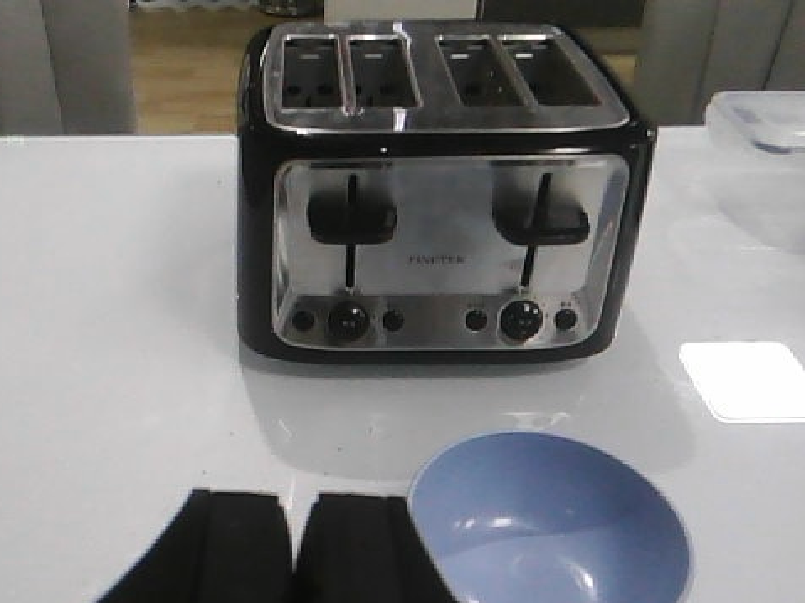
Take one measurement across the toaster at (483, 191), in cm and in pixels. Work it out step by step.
Actual size ≈ 24.4 cm
Endpoints: (239, 191), (644, 191)
Apparent size = 644 − 239 = 405 px
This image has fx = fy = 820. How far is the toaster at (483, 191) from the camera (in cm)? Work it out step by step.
Depth = focal length × actual size / apparent size = 820 × 24.4 / 405 = 49.4 cm
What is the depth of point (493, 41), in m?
0.610
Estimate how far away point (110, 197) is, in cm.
79.3
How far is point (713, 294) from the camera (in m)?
0.655
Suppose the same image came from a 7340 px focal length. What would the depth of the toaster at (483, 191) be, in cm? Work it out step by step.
Depth = focal length × actual size / apparent size = 7340 × 24.4 / 405 = 442.2 cm
